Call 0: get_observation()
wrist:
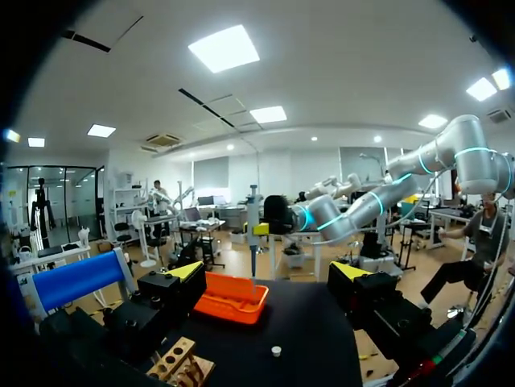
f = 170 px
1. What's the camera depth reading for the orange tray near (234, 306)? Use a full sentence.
The distance between the camera and the orange tray near (234, 306) comes out to 0.41m.
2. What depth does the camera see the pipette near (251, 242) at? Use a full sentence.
The distance between the lens and the pipette near (251, 242) is 0.40m.
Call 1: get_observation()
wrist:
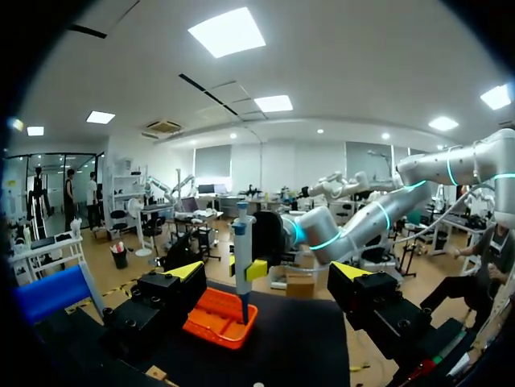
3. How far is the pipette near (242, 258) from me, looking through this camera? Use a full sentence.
From where the picture was taken, the pipette near (242, 258) is about 0.24m away.
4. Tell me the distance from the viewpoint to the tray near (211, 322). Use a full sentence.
Along the camera's viewing axis, the tray near (211, 322) is 0.42m out.
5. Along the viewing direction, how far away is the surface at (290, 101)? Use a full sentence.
The estimated depth of the surface at (290, 101) from the camera is 2.62m.
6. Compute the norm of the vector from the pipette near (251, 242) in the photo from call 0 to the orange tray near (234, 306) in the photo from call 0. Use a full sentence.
In the real scene, the pipette near (251, 242) in the photo from call 0 and the orange tray near (234, 306) in the photo from call 0 are separated by 0.20m, point to point.
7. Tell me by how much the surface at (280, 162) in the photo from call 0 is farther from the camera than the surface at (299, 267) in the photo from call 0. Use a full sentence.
Taking the surface at (299, 267) in the photo from call 0 as the reference, the surface at (280, 162) in the photo from call 0 is farther away by 2.89m.
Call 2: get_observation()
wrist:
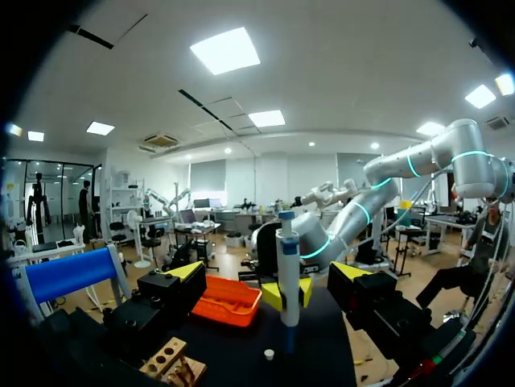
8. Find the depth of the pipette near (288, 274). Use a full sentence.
The camera sees the pipette near (288, 274) at a depth of 0.17m.
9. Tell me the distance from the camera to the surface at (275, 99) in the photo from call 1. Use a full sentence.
From the look of it, the surface at (275, 99) in the photo from call 1 is 2.51m from the camera.
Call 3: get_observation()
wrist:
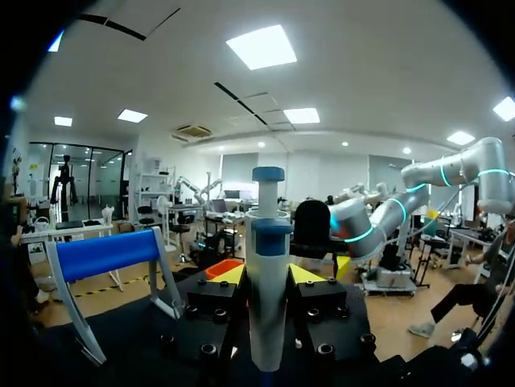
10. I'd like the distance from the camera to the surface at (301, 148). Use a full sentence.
From where the picture was taken, the surface at (301, 148) is about 4.97m away.
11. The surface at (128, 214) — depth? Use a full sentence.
The distance from the camera to the surface at (128, 214) is 3.66m.
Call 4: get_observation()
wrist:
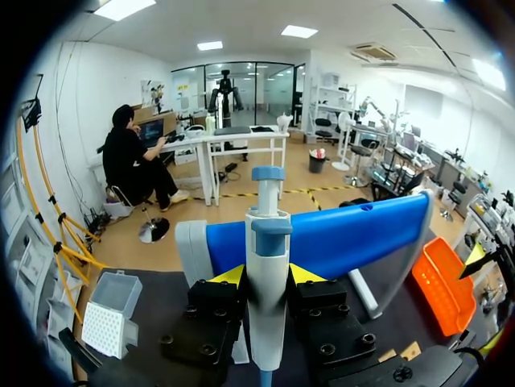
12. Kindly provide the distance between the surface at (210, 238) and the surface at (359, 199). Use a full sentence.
The straight-line distance between the surface at (210, 238) and the surface at (359, 199) is 1.48m.
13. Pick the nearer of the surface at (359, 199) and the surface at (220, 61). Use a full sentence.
Between the surface at (359, 199) and the surface at (220, 61), the one that comes first in depth is the surface at (359, 199).
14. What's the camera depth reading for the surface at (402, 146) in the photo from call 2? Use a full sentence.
The picture puts the surface at (402, 146) in the photo from call 2 at a depth of 3.52m.
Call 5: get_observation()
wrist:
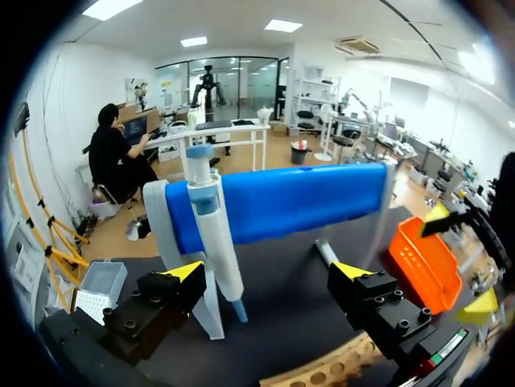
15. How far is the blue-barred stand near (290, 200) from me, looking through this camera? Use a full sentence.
From the viewpoint of this photo, the blue-barred stand near (290, 200) is 0.16m away.
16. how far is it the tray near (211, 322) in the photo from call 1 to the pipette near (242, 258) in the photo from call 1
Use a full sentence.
The direct distance between the tray near (211, 322) in the photo from call 1 and the pipette near (242, 258) in the photo from call 1 works out to 0.37m.
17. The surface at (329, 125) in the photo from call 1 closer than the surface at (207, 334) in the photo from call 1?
no
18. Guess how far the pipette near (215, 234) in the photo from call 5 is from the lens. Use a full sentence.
The camera is separated from the pipette near (215, 234) in the photo from call 5 by 0.12m.
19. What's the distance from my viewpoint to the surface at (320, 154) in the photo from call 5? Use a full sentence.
From the lens, the surface at (320, 154) in the photo from call 5 is about 2.97m away.
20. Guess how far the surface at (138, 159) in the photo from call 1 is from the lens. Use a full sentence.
The distance between the camera and the surface at (138, 159) in the photo from call 1 comes out to 3.86m.
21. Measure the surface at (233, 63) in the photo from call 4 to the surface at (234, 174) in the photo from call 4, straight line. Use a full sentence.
Going straight from the surface at (233, 63) in the photo from call 4 to the surface at (234, 174) in the photo from call 4 covers 4.20m.
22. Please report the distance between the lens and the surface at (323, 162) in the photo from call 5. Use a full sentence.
The camera depth at the surface at (323, 162) in the photo from call 5 is 2.72m.
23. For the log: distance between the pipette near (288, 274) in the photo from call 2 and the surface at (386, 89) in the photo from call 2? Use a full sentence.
The segment joining the pipette near (288, 274) in the photo from call 2 and the surface at (386, 89) in the photo from call 2 has a length of 2.75m.
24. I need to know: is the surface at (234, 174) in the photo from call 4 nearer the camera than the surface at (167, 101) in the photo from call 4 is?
yes
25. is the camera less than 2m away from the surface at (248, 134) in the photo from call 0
no
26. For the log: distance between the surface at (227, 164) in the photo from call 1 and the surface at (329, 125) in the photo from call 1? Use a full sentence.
Taking depth into account, the surface at (227, 164) in the photo from call 1 and the surface at (329, 125) in the photo from call 1 are 3.51m apart.
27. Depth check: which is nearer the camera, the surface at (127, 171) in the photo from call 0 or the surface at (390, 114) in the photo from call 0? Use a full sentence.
Of the surface at (127, 171) in the photo from call 0 and the surface at (390, 114) in the photo from call 0, the shallower in depth is the surface at (390, 114) in the photo from call 0.
